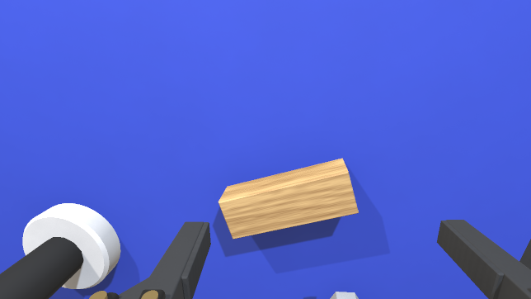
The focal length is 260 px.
| the block @ column 288, row 199 distance from fingertips | 87 mm. |
| the point at column 439, row 176 lateral offset from jaws | Right by 117 mm. |
| the point at column 185, row 41 ahead of fingertips along the gripper's pointing direction | 118 mm. |
| claw alignment to the point at column 185, row 41 | Left by 92 mm, up by 90 mm. |
